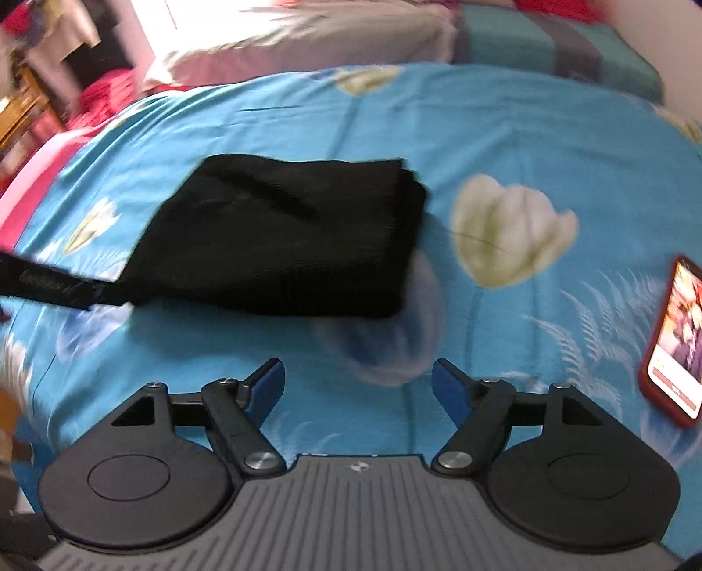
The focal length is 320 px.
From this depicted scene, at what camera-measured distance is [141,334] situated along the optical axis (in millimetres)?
276

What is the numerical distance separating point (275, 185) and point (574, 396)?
0.272 metres

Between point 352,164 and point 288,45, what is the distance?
0.839 m

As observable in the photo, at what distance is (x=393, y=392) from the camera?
0.705 ft

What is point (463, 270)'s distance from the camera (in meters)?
0.259

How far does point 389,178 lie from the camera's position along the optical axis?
24.3 cm

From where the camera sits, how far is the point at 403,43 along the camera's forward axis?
73.2 centimetres

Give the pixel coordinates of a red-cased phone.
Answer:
[671,338]

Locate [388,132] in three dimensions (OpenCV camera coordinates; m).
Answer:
(0.038, -0.194, 0.381)

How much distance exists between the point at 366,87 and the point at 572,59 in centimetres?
70.1

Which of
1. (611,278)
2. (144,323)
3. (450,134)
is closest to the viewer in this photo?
(611,278)

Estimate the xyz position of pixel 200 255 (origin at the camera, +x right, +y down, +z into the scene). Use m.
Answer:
(-0.134, -0.028, 0.260)

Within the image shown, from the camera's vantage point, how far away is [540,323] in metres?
0.220

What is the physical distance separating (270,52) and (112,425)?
1088mm

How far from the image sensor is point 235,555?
3.3 cm

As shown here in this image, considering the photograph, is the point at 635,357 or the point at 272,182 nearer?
the point at 635,357

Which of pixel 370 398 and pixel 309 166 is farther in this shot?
pixel 309 166

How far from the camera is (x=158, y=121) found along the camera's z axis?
0.530m
